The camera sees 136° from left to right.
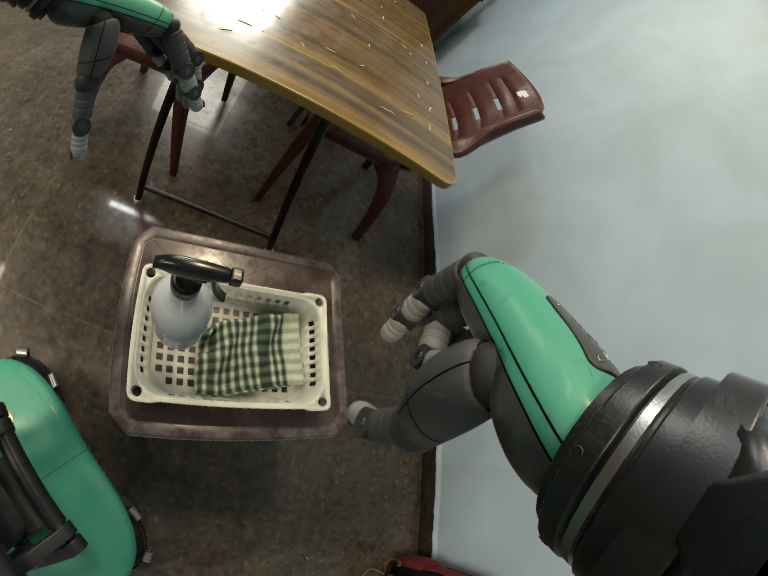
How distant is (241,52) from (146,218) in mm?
779

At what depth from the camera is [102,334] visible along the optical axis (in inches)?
25.99

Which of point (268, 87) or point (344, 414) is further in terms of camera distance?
point (344, 414)

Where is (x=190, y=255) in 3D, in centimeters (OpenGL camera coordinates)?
(-31.3, 5.3, -45.6)

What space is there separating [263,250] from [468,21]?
303.5cm

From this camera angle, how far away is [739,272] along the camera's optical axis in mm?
464

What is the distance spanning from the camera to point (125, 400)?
1.059ft

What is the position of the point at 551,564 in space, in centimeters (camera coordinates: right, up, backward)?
(48.9, -80.7, -60.4)

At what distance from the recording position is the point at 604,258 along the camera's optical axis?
2.776 feet

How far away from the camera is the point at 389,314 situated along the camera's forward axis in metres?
1.35

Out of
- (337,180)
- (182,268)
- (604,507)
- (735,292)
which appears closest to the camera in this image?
(604,507)

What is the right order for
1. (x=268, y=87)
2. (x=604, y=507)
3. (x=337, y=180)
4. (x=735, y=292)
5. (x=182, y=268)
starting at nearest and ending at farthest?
(x=604, y=507)
(x=182, y=268)
(x=268, y=87)
(x=735, y=292)
(x=337, y=180)

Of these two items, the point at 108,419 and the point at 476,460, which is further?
the point at 476,460

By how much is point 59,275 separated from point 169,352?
696mm

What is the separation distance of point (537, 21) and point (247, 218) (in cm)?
208.8

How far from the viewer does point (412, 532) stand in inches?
39.96

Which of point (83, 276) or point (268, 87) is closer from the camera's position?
point (268, 87)

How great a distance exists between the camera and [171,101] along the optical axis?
20.84 inches

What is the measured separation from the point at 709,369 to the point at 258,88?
2074mm

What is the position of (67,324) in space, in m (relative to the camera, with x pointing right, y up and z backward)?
(-0.891, -0.103, -0.593)

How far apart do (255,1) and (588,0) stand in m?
1.93

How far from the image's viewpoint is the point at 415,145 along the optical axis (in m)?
0.50

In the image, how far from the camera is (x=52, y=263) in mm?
596
